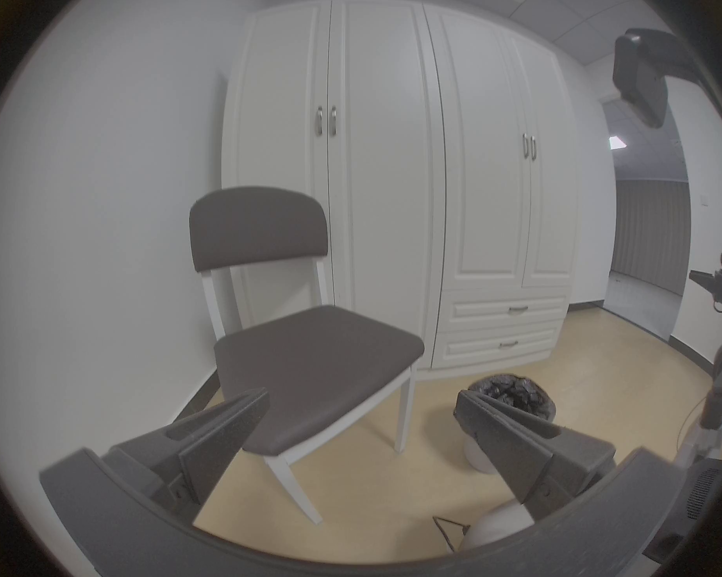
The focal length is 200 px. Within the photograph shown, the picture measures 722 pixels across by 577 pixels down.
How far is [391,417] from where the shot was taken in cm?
67.9

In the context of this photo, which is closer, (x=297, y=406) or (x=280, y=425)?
(x=280, y=425)

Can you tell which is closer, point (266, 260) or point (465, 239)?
point (266, 260)

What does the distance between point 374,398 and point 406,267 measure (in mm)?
483

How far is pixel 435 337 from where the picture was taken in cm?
79.4

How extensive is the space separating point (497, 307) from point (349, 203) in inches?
28.70

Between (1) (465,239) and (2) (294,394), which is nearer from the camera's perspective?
(2) (294,394)

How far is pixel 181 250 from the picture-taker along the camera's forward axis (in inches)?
24.79

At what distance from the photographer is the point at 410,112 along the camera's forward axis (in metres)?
0.552

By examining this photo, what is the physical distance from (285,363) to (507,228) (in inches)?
34.37

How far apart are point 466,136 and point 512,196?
0.292m

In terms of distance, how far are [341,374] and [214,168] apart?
1.108 m

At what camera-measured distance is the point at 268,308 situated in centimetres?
72.7

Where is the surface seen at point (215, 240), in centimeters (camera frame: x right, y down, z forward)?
(-34.8, -11.7, 41.2)

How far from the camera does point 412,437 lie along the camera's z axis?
0.587 m

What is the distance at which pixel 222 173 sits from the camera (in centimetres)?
59.4

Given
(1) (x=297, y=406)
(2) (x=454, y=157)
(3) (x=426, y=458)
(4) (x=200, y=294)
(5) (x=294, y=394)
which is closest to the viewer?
(1) (x=297, y=406)

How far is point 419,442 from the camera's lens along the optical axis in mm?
563

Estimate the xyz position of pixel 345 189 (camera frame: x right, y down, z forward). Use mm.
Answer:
(-50, -327, 631)

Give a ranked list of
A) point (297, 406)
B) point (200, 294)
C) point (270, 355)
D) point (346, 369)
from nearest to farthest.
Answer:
point (297, 406)
point (346, 369)
point (270, 355)
point (200, 294)

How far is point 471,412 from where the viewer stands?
74 mm

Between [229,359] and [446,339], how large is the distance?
774mm

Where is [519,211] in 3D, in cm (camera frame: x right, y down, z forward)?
(63.3, -31.3, 65.1)
